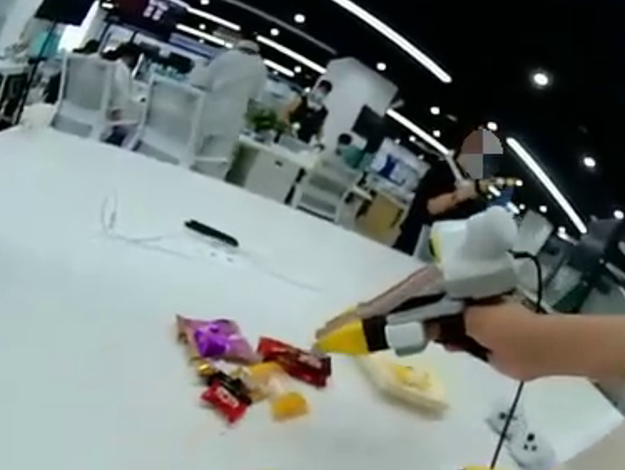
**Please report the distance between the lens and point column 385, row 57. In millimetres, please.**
5230 mm.

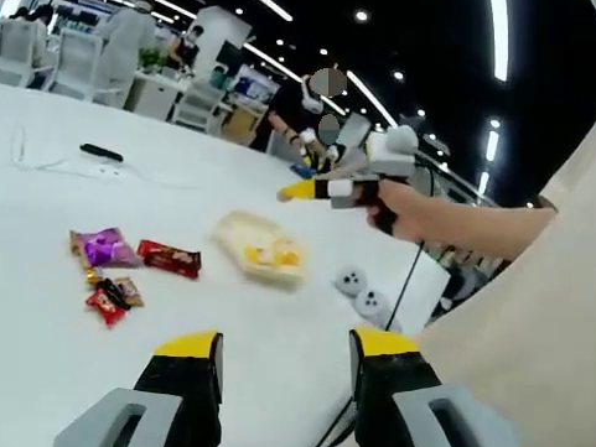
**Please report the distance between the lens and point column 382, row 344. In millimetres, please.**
92 mm.

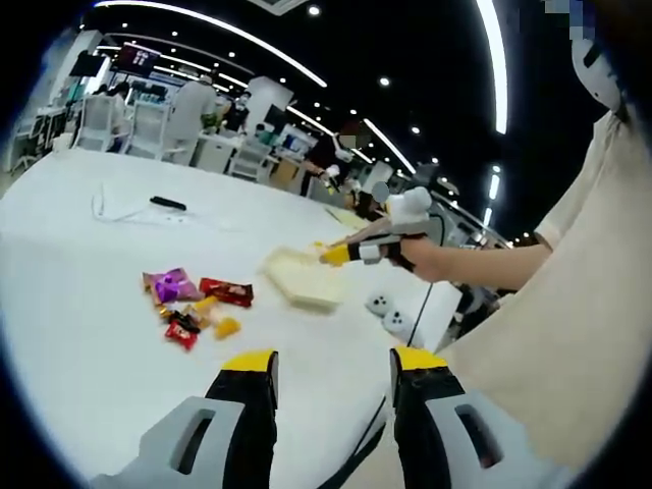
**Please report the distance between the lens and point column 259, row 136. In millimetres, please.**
3374 mm.

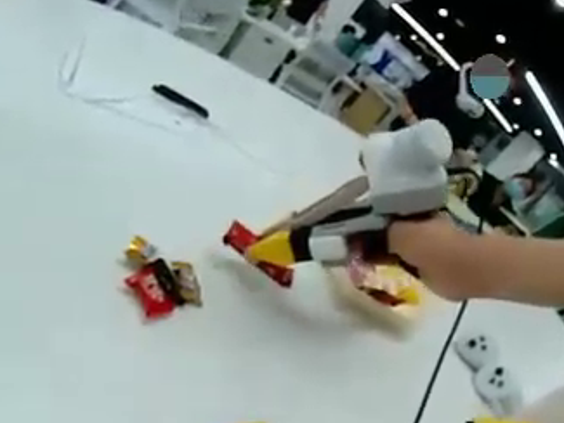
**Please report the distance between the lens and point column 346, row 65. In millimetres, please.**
3068 mm.

